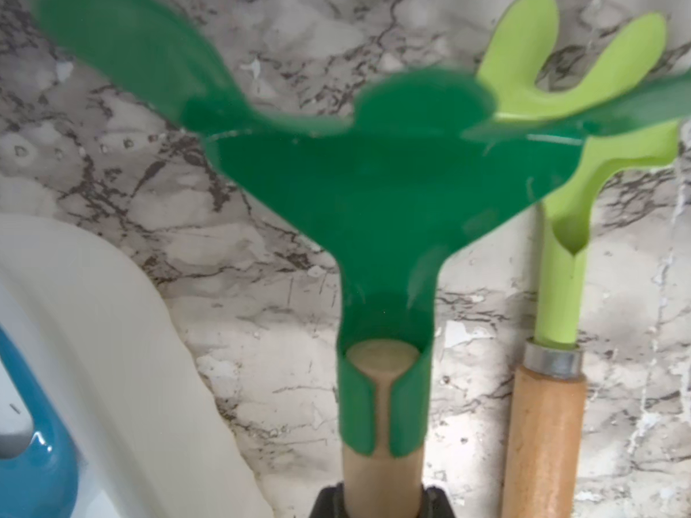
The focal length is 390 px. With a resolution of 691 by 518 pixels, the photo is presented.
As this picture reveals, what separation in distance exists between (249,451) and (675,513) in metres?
0.181

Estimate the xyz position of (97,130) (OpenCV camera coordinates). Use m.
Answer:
(-0.079, -0.038, 0.134)

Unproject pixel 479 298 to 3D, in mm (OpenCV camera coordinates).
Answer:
(50, 14, 139)

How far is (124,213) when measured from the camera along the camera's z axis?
0.137 metres

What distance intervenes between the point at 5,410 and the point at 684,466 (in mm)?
266

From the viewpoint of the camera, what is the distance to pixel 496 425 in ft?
0.475

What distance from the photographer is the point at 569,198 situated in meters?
0.125

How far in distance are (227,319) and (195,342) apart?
0.014 m

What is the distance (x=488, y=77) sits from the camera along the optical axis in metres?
0.112

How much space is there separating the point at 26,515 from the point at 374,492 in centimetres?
14.9

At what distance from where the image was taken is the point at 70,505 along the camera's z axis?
143 millimetres

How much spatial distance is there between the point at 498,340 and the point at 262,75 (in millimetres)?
119

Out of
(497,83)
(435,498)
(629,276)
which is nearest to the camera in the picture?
(435,498)

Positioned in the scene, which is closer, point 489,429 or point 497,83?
point 497,83

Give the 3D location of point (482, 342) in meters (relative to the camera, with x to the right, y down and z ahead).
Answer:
(0.052, 0.030, 0.141)

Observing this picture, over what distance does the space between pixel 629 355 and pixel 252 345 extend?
144mm

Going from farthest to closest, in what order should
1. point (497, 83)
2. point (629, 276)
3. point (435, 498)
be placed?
1. point (629, 276)
2. point (497, 83)
3. point (435, 498)

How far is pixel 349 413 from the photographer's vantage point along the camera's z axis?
68mm

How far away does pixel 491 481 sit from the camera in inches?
5.84

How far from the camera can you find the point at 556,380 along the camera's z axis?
120 millimetres

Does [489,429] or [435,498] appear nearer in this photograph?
[435,498]

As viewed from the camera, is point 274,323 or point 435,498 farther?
point 274,323

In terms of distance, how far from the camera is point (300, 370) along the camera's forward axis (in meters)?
0.143
